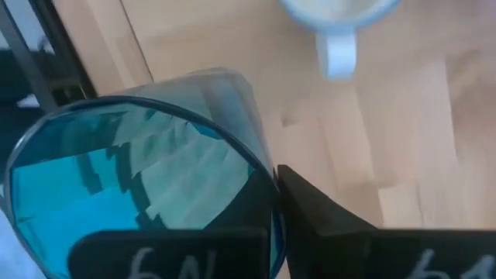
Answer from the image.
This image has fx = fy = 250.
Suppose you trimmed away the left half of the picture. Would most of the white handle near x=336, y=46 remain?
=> yes
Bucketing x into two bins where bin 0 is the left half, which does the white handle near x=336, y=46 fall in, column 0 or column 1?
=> column 1
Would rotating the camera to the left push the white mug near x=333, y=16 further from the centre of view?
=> yes
